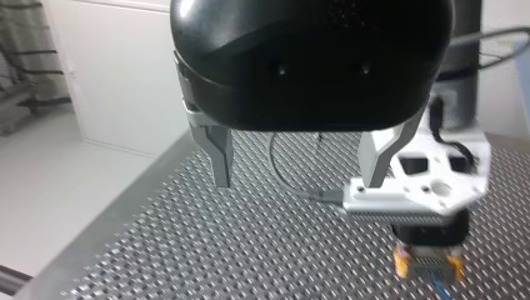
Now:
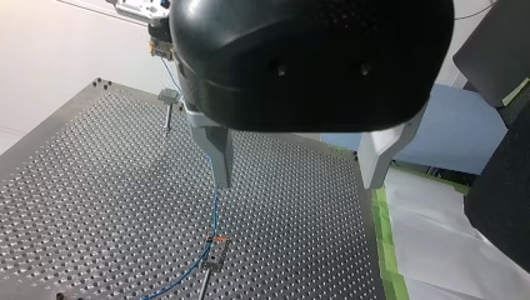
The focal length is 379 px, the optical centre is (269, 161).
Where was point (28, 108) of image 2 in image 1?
[167, 132]
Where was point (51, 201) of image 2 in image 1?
[188, 242]
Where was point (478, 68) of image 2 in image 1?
out of view
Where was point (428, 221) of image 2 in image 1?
out of view
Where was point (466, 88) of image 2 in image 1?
out of view
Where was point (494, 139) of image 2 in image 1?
out of view
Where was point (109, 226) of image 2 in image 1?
[263, 281]
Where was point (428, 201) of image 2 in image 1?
out of view
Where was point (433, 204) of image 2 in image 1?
out of view
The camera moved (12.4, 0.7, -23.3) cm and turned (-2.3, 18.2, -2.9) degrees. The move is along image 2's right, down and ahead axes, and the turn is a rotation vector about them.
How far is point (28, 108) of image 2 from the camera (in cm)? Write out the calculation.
Match in image 1: (167, 132)
Lens distortion: small
Corrected for the turn = (167, 132) rotated by (2.3, -18.2, 2.9) degrees = (22, 101)
Disparity in y = 101 - 108 = -7 px, too small to triangulate
Depth by eye ~ 172.5 cm
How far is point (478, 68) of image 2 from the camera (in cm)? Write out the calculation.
Match in image 1: out of view, so can't triangulate
Depth by eye ~ 141.4 cm
